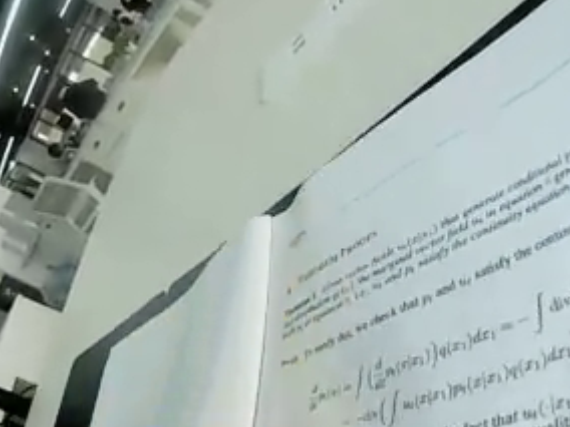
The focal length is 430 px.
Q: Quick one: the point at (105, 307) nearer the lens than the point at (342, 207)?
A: No
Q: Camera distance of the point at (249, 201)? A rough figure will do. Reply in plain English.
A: Estimated at 0.21 metres.
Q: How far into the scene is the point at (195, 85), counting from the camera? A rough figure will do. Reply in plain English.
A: About 0.49 metres from the camera.
